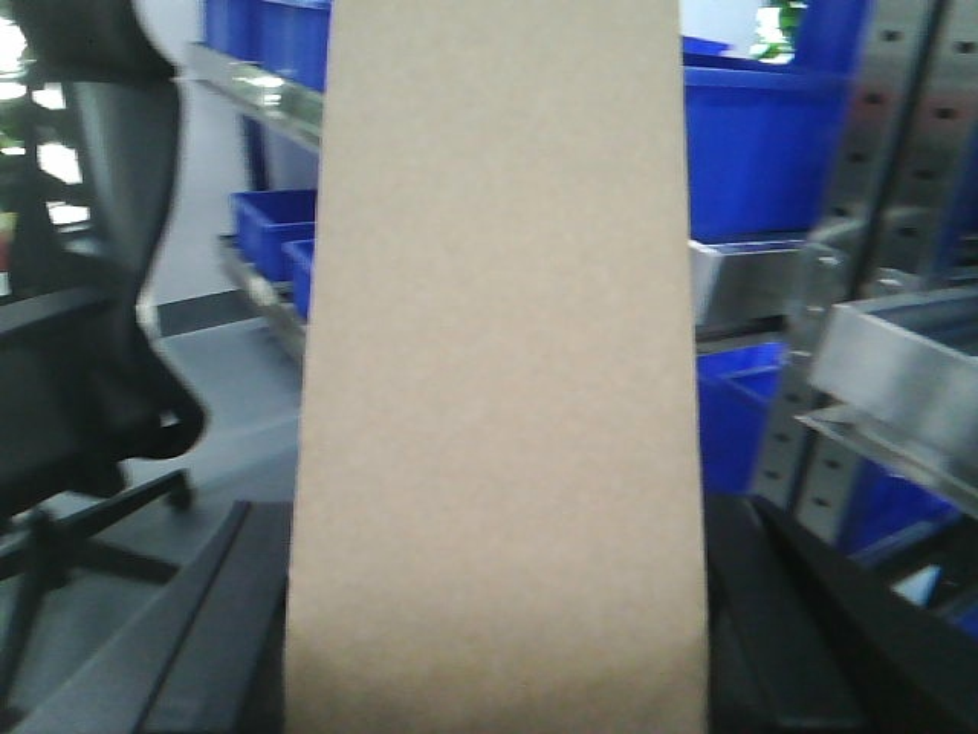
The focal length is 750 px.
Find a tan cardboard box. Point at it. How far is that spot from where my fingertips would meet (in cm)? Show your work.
Where the fingertips would meet: at (491, 530), depth ~ 12.0 cm
Tan cardboard box: at (495, 306), depth ~ 8.8 cm
Ahead = object depth - fingertip depth = 8.8 - 12.0 = -3.2 cm
Right of the fingertips ~ 0.1 cm
Down from the fingertips ~ -3.4 cm
Straight-line distance = sqrt(ahead**2 + right**2 + down**2) = sqrt((-3.2)**2 + 0.1**2 + (-3.4)**2) = 4.7 cm
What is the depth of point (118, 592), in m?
1.550
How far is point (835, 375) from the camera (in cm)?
60.9
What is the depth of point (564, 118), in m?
0.092
